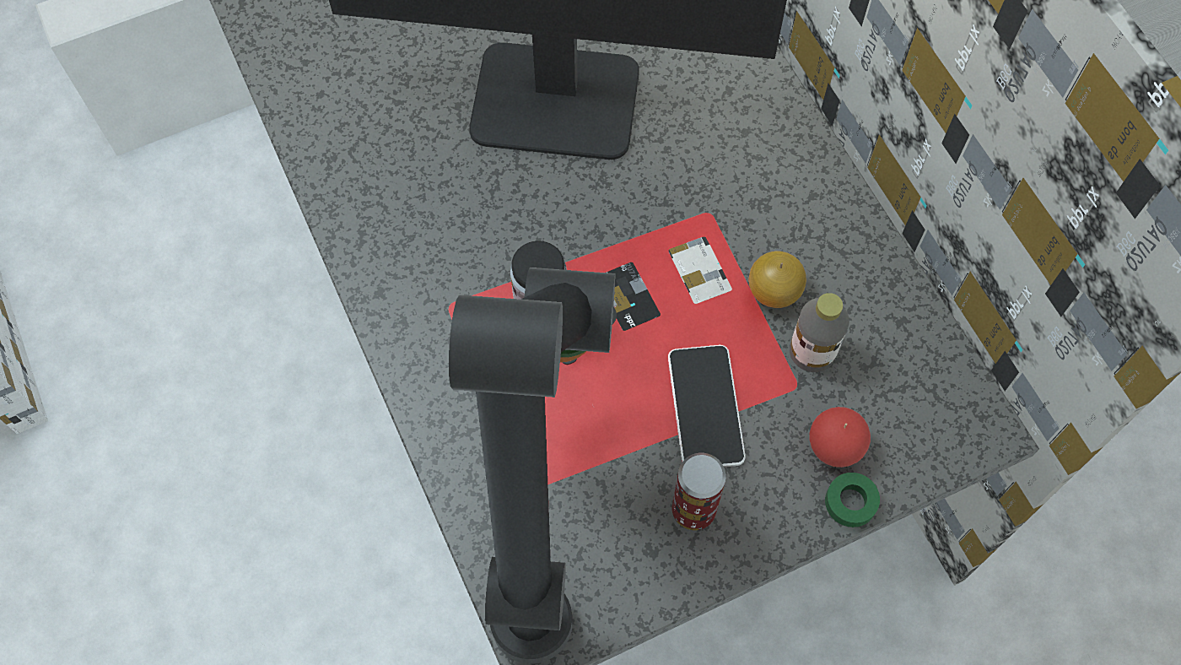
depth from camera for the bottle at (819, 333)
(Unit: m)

Measured from the camera, the bottle at (819, 333) is 1.56 m away.

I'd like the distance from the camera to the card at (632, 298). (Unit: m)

The camera is separated from the card at (632, 298) by 1.69 m.

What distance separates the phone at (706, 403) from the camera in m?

The estimated depth of the phone at (706, 403) from the camera is 1.62 m.

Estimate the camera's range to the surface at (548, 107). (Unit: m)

The estimated depth of the surface at (548, 107) from the camera is 1.80 m.

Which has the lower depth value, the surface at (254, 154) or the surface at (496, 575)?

The surface at (254, 154) and the surface at (496, 575) differ in depth, and the closer of them is the surface at (496, 575).

